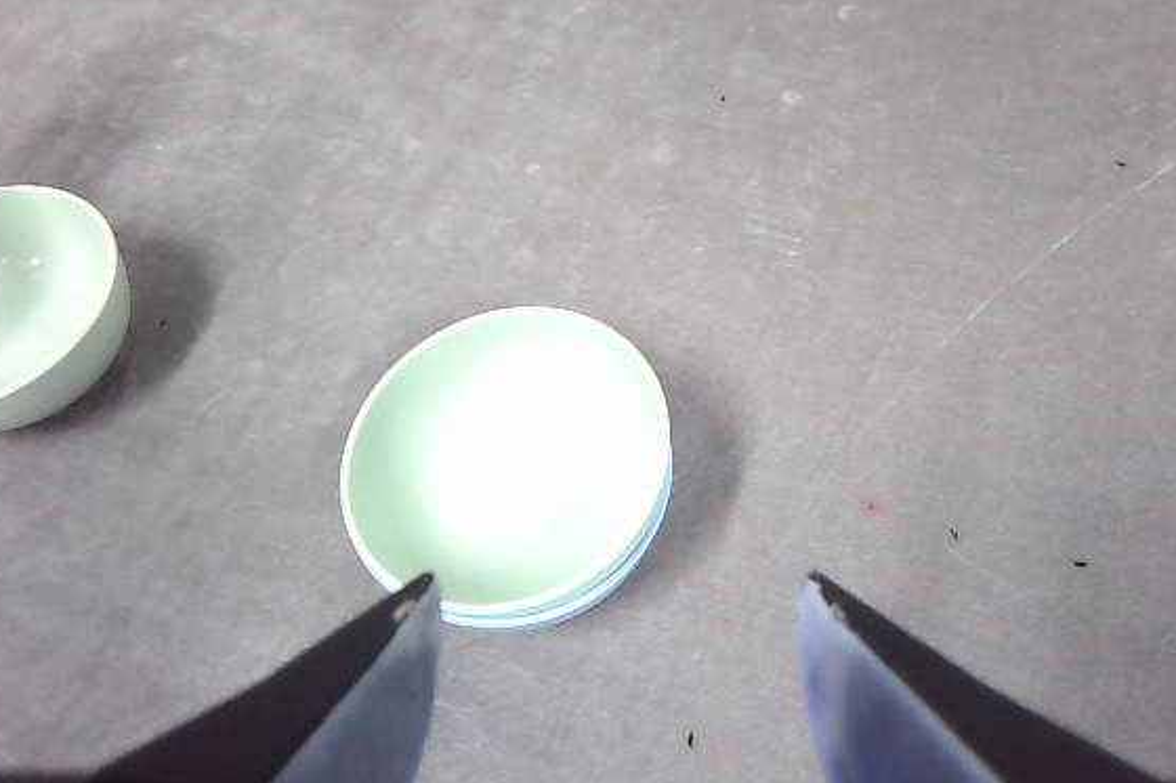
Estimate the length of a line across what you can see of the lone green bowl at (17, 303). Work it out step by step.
Real span ≈ 11.7 cm
Edge pixels: (33, 185), (33, 422)
Span in the image = 422 − 185 = 237 px
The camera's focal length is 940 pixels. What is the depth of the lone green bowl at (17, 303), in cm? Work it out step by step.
Depth = focal length × real span ÷ span in the image = 940 × 11.7 ÷ 237 = 46.4 cm
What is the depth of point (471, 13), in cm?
61.1
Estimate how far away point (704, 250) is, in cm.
50.5
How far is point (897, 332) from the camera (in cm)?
47.2
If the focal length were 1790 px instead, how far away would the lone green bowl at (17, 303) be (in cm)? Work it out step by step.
Depth = focal length × real span ÷ span in the image = 1790 × 11.7 ÷ 237 = 88.4 cm
